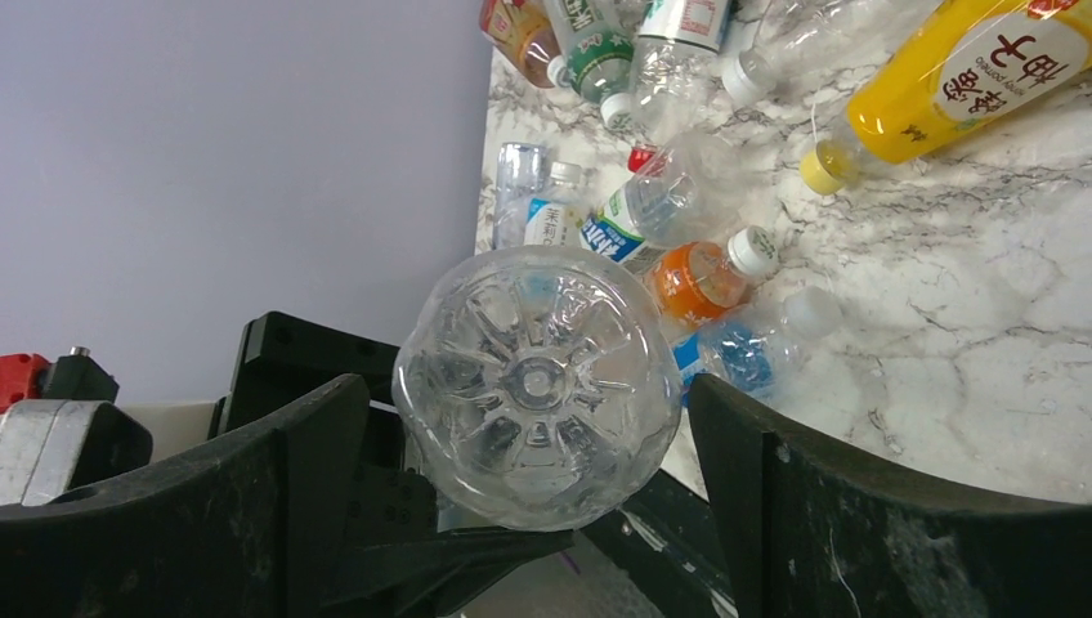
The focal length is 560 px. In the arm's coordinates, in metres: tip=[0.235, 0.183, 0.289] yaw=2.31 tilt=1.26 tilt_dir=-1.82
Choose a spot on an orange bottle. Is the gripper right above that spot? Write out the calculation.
Orange bottle: at (699, 282)
Where the gripper would land: (991, 354)
Offset right in the picture ≈ -0.150 m
Offset up in the picture ≈ 0.048 m
Picture right, in the arm's axes = (cos(yaw), sin(yaw)) = (cos(2.31), sin(2.31)) = (-0.674, 0.739)
Picture up, in the arm's axes = (-sin(yaw), cos(yaw)) = (-0.739, -0.674)
Move = offset right × picture right + offset up × picture up = -0.150 × (-0.674, 0.739) + 0.048 × (-0.739, -0.674) = (0.066, -0.143) m
New position = tip + move = (0.235, 0.183) + (0.066, -0.143) = (0.301, 0.040) m
Length of the move = √(0.066² + (-0.143)²) = 0.157 m
Lined up (within 0.02 m)? 0.157 ≥ 0.02, so no
